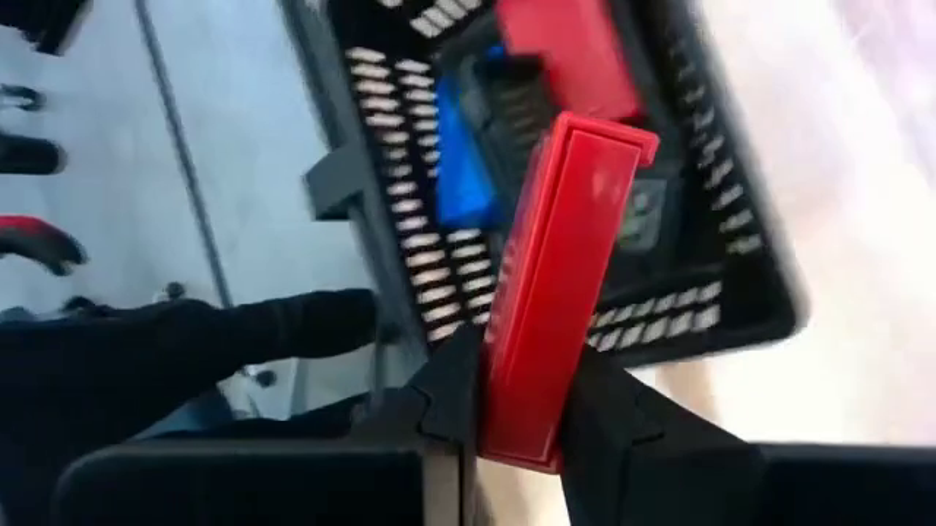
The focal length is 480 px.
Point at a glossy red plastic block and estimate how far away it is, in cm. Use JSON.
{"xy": [590, 158], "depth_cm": 7.2}
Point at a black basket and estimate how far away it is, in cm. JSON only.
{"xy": [712, 306], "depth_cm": 13.1}
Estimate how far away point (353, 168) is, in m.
0.233
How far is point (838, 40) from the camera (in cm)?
14.0
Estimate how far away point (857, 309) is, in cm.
14.3
